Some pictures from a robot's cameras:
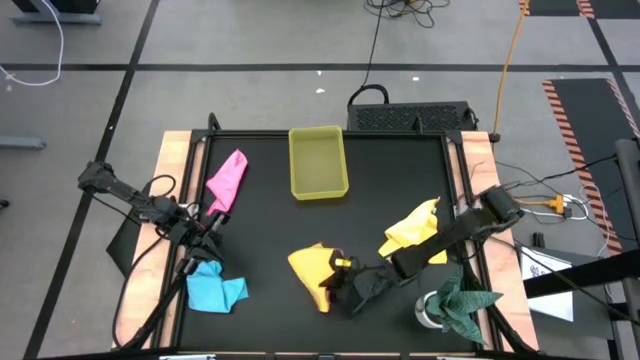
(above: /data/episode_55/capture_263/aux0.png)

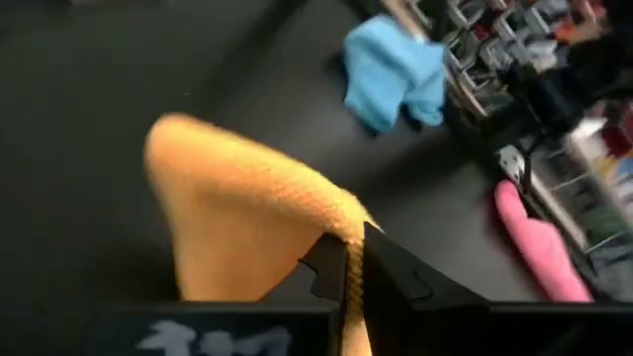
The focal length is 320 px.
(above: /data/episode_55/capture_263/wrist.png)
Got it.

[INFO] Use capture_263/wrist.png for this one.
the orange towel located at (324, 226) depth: 9.1 cm.
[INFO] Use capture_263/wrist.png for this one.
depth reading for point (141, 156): 18.0 cm.
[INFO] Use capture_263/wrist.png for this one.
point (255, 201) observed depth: 10.0 cm.
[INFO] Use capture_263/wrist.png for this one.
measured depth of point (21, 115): 15.4 cm.
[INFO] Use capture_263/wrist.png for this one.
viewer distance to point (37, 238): 13.8 cm.
